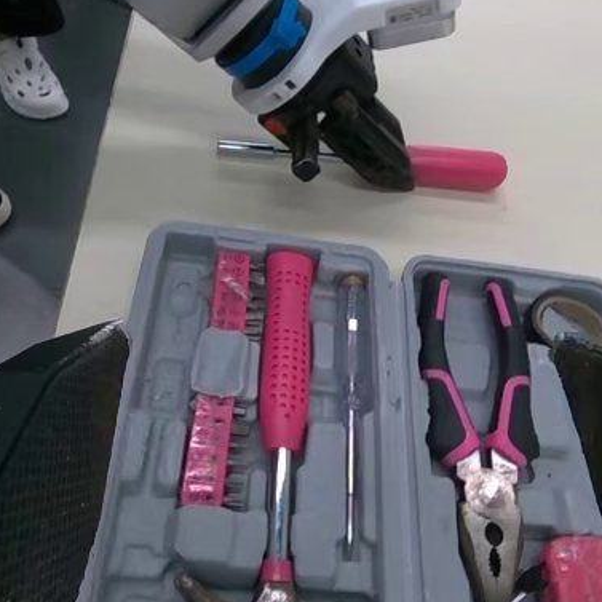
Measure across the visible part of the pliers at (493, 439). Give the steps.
Physical size ≈ 4.7 cm
Endpoints: (430, 447), (535, 434)
Size in pixels = √((535 - 430)² + (447 - 434)²) = 106 px
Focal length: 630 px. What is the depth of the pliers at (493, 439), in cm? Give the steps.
Distance from the camera = focal length · physical size / size in pixels = 630 · 4.7 / 106 = 27.9 cm
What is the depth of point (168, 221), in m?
0.341
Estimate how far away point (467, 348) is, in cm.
30.5
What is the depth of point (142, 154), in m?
0.368
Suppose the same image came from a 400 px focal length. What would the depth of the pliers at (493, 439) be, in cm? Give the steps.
Distance from the camera = focal length · physical size / size in pixels = 400 · 4.7 / 106 = 17.7 cm
